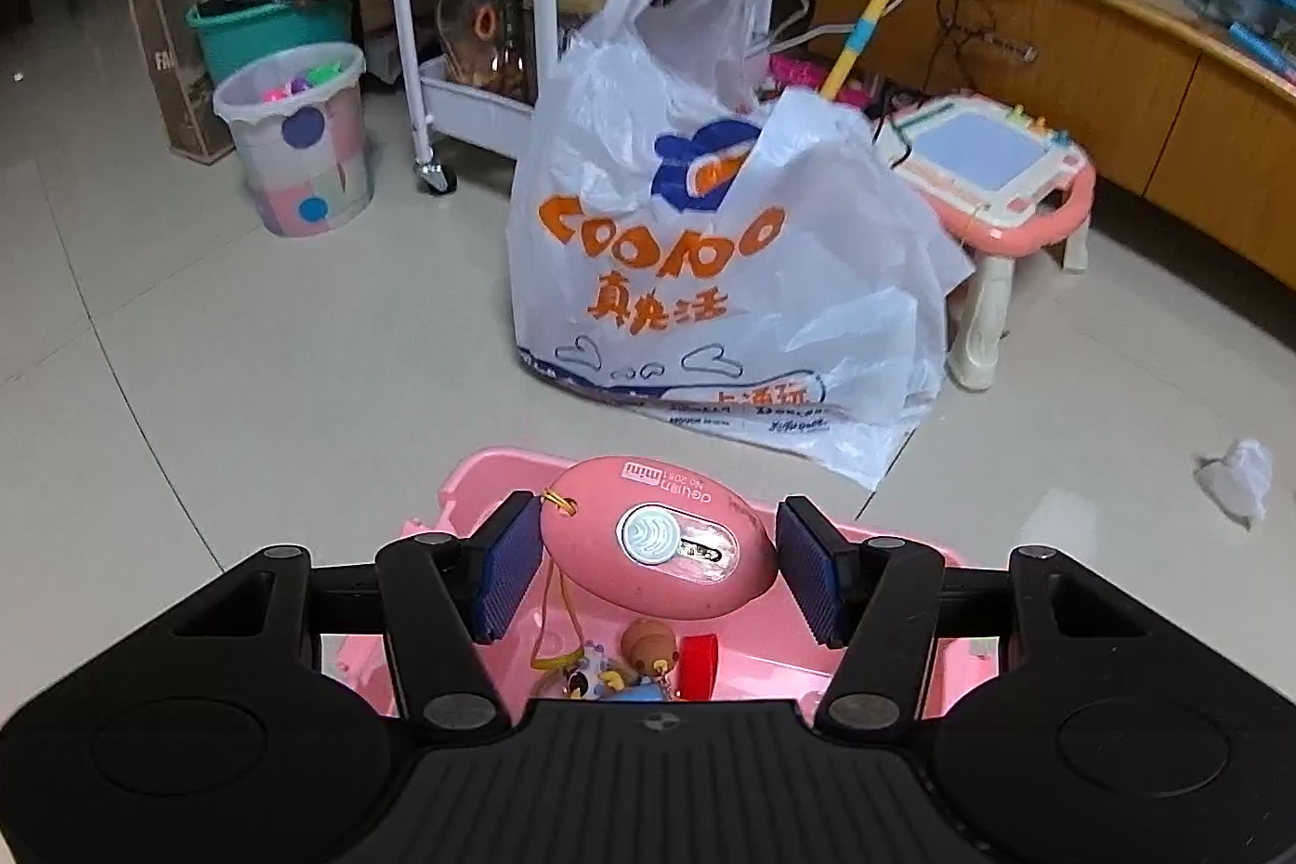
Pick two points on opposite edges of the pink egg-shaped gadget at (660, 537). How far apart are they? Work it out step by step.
Physical size ≈ 3.2 cm
Edge pixels: (635, 612), (684, 470)
Apparent size = √((684 − 635)² + (612 − 470)²) = 150 px
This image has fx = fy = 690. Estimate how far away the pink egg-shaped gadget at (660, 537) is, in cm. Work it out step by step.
Depth = focal length × physical size / apparent size = 690 × 3.2 / 150 = 14.7 cm
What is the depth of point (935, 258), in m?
0.51
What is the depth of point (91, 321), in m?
0.61
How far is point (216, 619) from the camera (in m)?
0.07
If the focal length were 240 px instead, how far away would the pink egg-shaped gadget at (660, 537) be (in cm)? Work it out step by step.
Depth = focal length × physical size / apparent size = 240 × 3.2 / 150 = 5.1 cm
